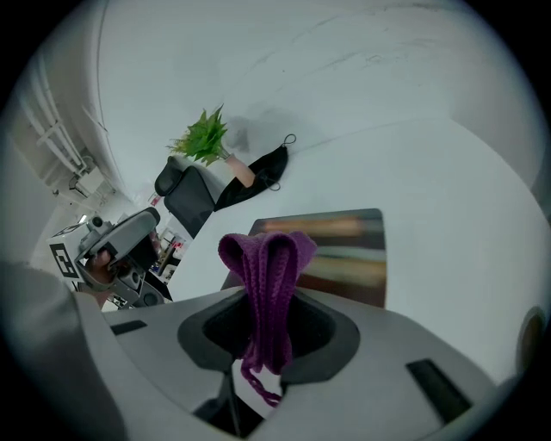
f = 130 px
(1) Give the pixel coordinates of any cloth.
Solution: [267, 276]
